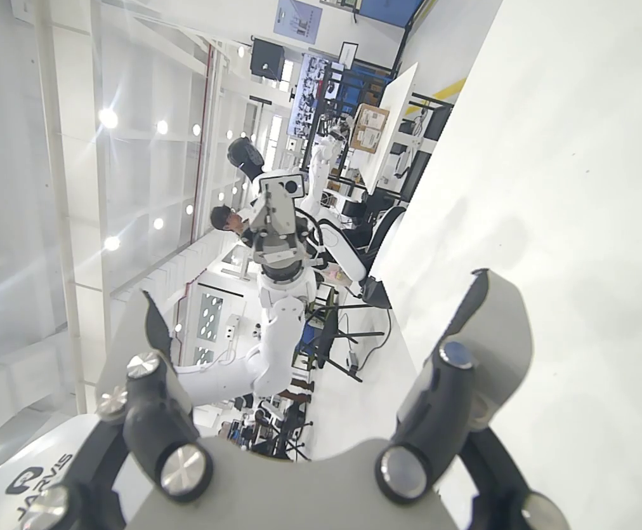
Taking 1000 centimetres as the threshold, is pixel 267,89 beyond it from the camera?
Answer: No
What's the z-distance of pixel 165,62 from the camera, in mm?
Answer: Roughly 4252 millimetres from the viewpoint.
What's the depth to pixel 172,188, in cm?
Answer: Depth: 496.8 centimetres.
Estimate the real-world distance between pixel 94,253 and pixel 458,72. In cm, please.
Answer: About 447.0 centimetres apart.
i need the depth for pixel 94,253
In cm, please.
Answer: It's 357.9 centimetres away.
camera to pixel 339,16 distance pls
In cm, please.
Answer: Approximately 406.7 centimetres.
